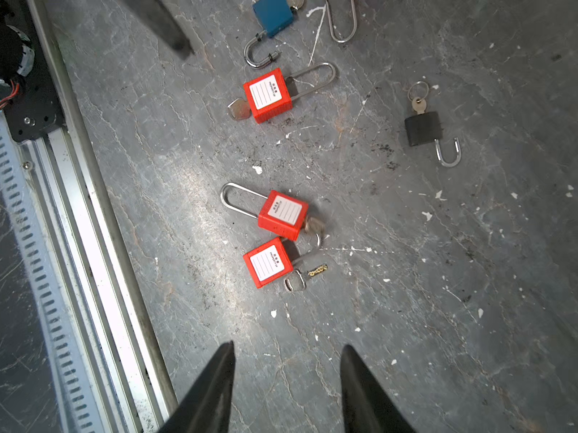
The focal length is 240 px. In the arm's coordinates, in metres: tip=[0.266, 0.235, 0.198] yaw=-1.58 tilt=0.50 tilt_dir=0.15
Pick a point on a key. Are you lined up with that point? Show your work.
Key: pixel (301, 277)
Where the gripper would land: (299, 268)
Gap right in the picture: about 0.001 m
Gap up in the picture: about -0.010 m
Picture right, in the arm's axes = (cos(yaw), sin(yaw)) = (cos(-1.58), sin(-1.58)) = (-0.009, -1.000)
Picture up, in the arm's axes = (-sin(yaw), cos(yaw)) = (1.000, -0.009)
Move = gap right * picture right + gap up * picture up = 0.001 * (-0.009, -1.000) + (-0.010) * (1.000, -0.009) = (-0.010, -0.001) m
Target = tip + move = (0.266, 0.235) + (-0.010, -0.001) = (0.256, 0.234) m
Length of the move = sqrt((-0.010)^2 + (-0.001)^2) = 0.010 m
Lined up (within 0.02 m)? 0.010 < 0.02, so yes
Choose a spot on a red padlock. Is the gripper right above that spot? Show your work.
Red padlock: pixel (281, 217)
Where the gripper would land: (299, 268)
Gap right in the picture: about -0.018 m
Gap up in the picture: about 0.055 m
Picture right, in the arm's axes = (cos(yaw), sin(yaw)) = (cos(-1.58), sin(-1.58)) = (-0.009, -1.000)
Picture up, in the arm's axes = (-sin(yaw), cos(yaw)) = (1.000, -0.009)
Move = gap right * picture right + gap up * picture up = -0.018 * (-0.009, -1.000) + 0.055 * (1.000, -0.009) = (0.055, 0.018) m
Target = tip + move = (0.266, 0.235) + (0.055, 0.018) = (0.321, 0.253) m
Length of the move = sqrt(0.055^2 + 0.018^2) = 0.058 m
Lined up (within 0.02 m)? 0.058 >= 0.02, so no
